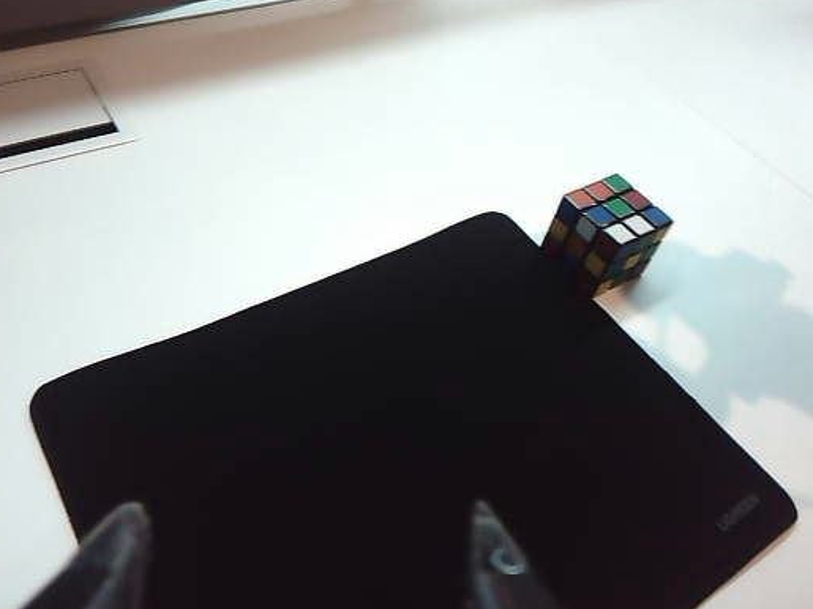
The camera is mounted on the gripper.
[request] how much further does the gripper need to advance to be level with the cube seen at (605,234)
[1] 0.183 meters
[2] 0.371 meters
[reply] 2
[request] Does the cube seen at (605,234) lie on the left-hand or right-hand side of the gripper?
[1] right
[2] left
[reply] 1
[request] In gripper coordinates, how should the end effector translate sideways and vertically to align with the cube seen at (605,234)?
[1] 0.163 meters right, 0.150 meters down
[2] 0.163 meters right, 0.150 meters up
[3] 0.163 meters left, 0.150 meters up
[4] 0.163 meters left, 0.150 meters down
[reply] 1
